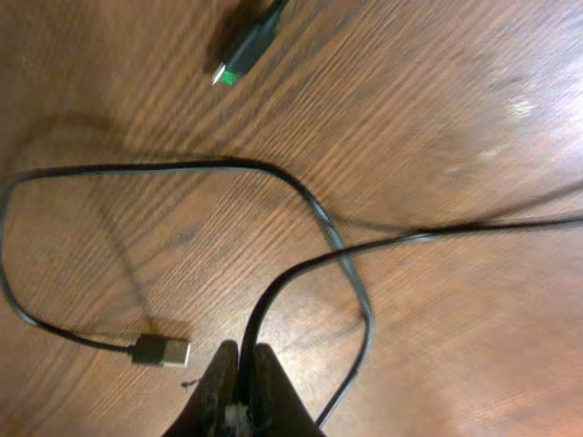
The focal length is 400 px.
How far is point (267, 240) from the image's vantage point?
6.52 inches

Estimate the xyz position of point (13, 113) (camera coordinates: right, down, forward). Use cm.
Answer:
(-10.5, -4.0, 13.8)

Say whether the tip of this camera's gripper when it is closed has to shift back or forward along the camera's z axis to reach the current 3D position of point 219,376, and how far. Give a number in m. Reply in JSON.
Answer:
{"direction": "back", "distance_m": 0.023}

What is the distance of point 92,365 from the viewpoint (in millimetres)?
230

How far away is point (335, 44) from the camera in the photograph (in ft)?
0.397

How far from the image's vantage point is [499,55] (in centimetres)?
12.1

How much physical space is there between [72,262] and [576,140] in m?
0.207

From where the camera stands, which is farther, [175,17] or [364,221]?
[364,221]

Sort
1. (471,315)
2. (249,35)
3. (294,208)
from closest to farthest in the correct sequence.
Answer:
(249,35), (294,208), (471,315)

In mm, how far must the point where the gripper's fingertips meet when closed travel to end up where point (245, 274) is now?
84

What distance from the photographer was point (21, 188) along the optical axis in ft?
0.518

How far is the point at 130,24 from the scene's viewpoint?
0.393 ft

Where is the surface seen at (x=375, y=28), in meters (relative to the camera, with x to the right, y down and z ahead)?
(0.024, -0.056, 0.118)

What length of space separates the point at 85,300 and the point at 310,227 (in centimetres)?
12.6

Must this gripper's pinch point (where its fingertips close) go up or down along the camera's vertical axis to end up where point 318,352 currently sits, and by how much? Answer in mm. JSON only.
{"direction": "down", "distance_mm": 35}

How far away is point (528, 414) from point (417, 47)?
0.671ft

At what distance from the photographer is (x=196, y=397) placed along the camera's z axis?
6.5 centimetres

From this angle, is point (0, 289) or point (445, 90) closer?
point (445, 90)

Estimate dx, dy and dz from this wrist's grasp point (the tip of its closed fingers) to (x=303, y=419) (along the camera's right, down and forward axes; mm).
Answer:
(12, -4, -35)

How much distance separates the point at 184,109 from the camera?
5.31 inches

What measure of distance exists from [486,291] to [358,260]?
0.182ft

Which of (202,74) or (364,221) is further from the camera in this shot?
(364,221)

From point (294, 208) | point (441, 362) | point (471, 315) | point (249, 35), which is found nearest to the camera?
point (249, 35)

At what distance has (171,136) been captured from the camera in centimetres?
14.1

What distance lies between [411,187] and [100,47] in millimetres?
118

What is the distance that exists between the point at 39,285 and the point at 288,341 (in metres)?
0.132

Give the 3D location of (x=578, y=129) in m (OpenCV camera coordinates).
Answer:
(0.090, -0.028, 0.133)
